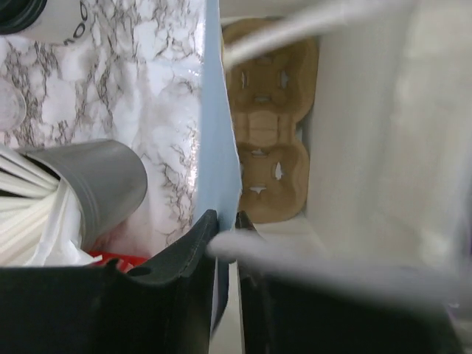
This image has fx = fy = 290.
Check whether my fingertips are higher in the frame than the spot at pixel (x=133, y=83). No.
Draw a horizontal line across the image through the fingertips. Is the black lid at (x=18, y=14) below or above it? Above.
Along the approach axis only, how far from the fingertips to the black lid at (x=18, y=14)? 6.5 inches.
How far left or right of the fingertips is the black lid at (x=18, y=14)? Left: 6.6 inches.
